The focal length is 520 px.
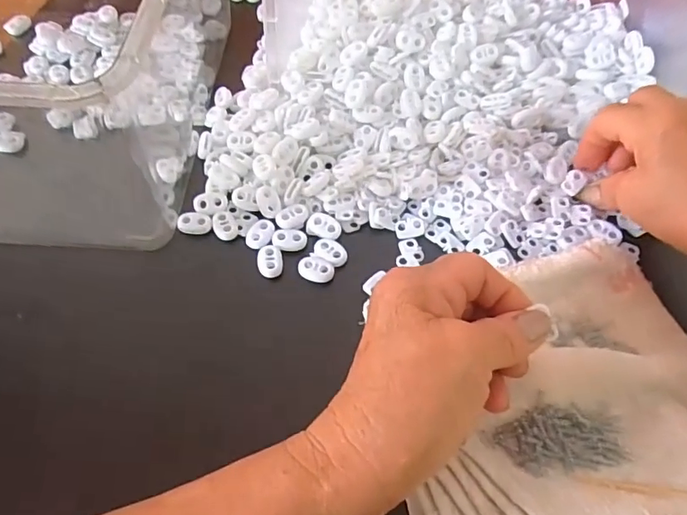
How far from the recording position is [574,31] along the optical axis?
0.426m

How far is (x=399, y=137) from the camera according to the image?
36.7 cm

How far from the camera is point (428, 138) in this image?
0.370 m

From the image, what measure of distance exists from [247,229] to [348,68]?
146mm

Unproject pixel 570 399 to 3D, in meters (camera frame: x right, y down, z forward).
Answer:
(0.116, 0.072, 0.266)

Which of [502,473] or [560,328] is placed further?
[560,328]

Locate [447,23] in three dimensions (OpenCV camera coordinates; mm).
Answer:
(80, -182, 403)

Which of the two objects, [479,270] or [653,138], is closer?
[479,270]

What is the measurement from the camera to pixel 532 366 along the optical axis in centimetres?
27.3

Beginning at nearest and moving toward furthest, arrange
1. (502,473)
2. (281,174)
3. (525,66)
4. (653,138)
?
1. (502,473)
2. (653,138)
3. (281,174)
4. (525,66)

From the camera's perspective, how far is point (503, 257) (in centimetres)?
33.0

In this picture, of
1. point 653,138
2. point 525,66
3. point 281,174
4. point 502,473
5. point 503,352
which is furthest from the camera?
point 525,66

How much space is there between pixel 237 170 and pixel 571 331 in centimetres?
23.5

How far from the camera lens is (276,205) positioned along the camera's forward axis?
0.347 meters

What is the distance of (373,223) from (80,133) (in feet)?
0.765

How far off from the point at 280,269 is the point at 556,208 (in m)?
0.190

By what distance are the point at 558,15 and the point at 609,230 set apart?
7.88 inches

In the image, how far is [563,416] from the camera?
0.258 metres

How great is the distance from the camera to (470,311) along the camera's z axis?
262mm

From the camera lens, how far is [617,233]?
339mm

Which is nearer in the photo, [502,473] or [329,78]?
[502,473]

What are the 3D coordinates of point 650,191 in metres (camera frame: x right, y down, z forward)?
(0.167, -0.036, 0.284)

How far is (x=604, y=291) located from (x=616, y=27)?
0.810ft
